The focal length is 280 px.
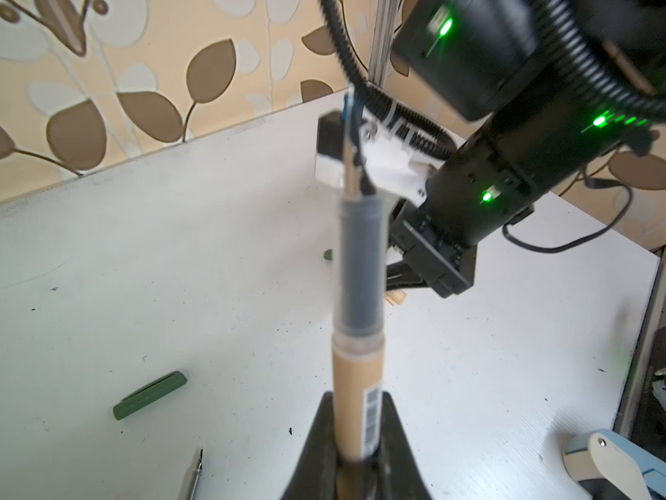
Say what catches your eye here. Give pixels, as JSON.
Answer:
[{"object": "beige pen", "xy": [356, 381]}]

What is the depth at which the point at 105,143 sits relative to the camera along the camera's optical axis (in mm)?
480

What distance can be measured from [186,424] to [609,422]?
0.44 metres

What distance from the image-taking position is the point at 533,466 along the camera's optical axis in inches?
10.08

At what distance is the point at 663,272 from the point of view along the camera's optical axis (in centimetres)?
40.4

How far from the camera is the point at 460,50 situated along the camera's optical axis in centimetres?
12.0

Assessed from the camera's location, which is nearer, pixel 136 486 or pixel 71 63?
pixel 136 486

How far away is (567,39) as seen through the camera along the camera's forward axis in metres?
0.11

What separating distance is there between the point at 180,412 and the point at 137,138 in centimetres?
43.2

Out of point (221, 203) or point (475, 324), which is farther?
point (221, 203)

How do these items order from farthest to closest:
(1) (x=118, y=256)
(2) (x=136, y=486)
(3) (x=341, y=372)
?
(1) (x=118, y=256) → (2) (x=136, y=486) → (3) (x=341, y=372)

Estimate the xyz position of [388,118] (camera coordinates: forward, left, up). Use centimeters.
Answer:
(18.8, -3.9, 8.4)

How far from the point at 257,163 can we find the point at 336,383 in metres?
0.49

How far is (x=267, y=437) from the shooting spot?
267 mm

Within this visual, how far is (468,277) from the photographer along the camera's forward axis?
0.568 feet

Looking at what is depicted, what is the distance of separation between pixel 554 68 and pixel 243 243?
0.36m

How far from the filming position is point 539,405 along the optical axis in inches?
11.31

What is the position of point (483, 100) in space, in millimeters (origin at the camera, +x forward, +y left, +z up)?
(131, -75, 69)
